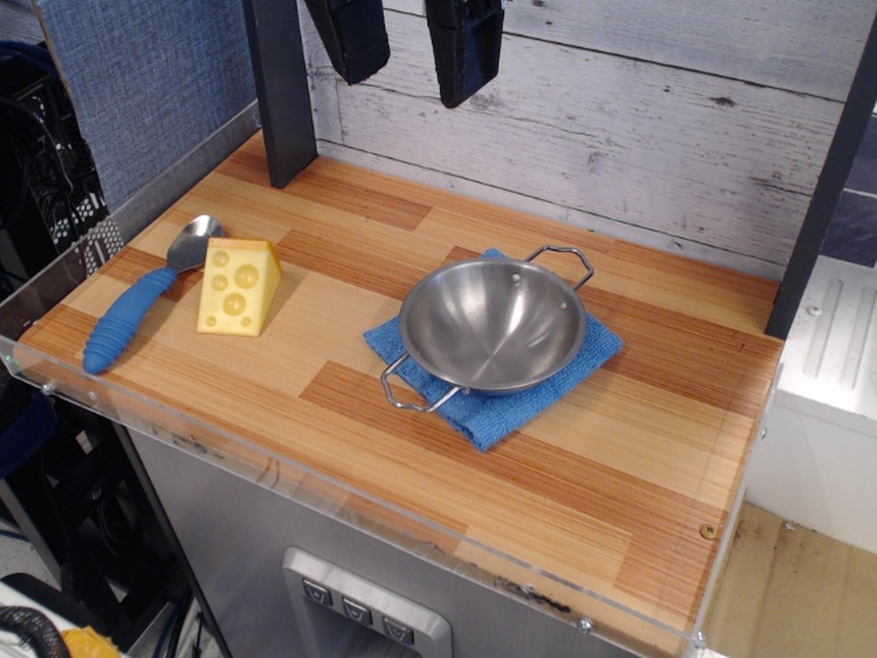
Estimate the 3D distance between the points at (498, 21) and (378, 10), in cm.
6.5
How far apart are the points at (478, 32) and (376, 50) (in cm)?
6.0
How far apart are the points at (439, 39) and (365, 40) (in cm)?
6.1
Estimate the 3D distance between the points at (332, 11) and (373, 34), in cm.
2.6
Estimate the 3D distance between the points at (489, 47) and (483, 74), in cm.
1.1
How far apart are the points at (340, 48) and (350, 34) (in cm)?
0.7
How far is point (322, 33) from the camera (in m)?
0.337
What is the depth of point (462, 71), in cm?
30.4
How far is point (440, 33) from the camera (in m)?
0.296
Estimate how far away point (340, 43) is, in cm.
33.7
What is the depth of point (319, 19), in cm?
33.2
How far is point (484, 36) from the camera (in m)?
0.315
